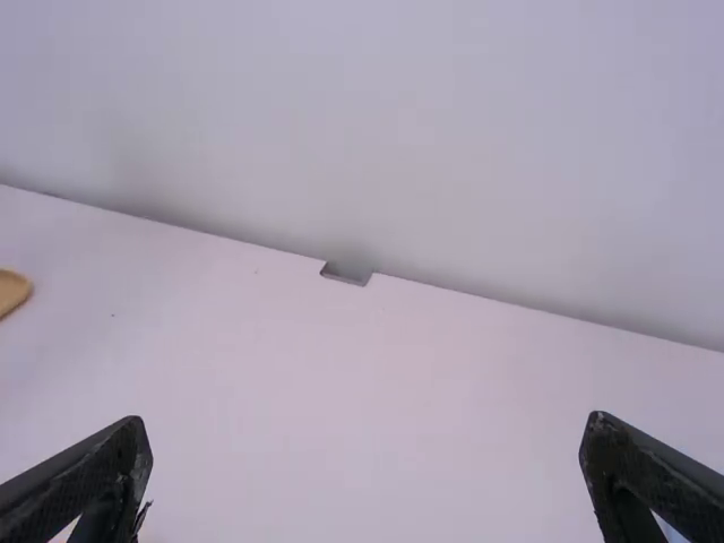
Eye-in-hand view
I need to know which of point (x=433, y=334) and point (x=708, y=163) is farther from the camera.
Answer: Point (x=433, y=334).
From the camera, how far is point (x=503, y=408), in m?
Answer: Approximately 0.421 m.
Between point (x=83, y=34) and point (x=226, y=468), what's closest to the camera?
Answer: That's point (x=226, y=468).
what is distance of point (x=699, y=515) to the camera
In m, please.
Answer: I'd estimate 0.062 m.
